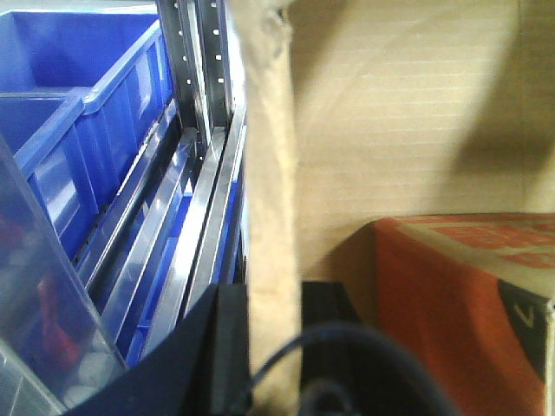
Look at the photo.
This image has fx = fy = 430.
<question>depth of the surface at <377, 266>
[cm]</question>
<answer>Around 25.8 cm.</answer>
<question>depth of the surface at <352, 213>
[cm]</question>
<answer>Around 26.1 cm.</answer>
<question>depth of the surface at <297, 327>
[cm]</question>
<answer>Around 7.9 cm.</answer>
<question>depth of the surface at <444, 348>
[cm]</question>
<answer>Around 18.5 cm.</answer>
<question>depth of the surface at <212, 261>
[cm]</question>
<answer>Around 52.5 cm.</answer>
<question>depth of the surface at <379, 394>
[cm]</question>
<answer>Around 7.6 cm.</answer>
